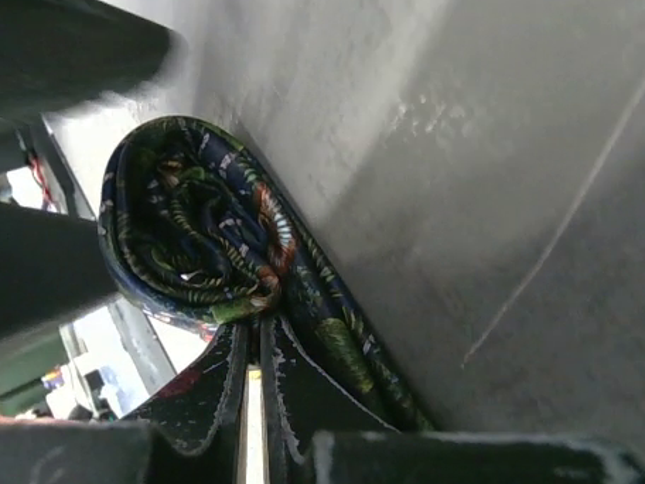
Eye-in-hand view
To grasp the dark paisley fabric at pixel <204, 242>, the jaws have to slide left.
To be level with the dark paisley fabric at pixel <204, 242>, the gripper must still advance 0.7 centimetres.
